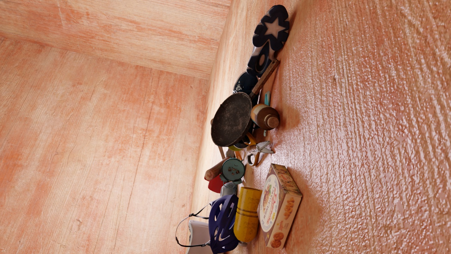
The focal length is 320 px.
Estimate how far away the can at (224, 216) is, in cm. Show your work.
Edge pixels: (224, 198), (221, 238)
Real span: about 14.7 cm
Apparent span = sqrt((224 - 221)^2 + (238 - 198)^2) = 40 px
Depth = focal length * real span / apparent span = 320 * 14.7 / 40 = 117.6 cm
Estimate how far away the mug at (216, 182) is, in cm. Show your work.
Edge pixels: (220, 174), (210, 190)
Real span: about 8.5 cm
Apparent span = sqrt((220 - 210)^2 + (190 - 174)^2) = 19 px
Depth = focal length * real span / apparent span = 320 * 8.5 / 19 = 143.2 cm
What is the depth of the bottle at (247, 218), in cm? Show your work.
Edge pixels: (250, 187), (243, 242)
Real span: about 16.1 cm
Apparent span = sqrt((250 - 243)^2 + (242 - 187)^2) = 55 px
Depth = focal length * real span / apparent span = 320 * 16.1 / 55 = 93.7 cm
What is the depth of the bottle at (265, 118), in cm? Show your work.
Edge pixels: (250, 117), (279, 117)
Real span: about 8.4 cm
Apparent span = 279 - 250 = 29 px
Depth = focal length * real span / apparent span = 320 * 8.4 / 29 = 92.7 cm
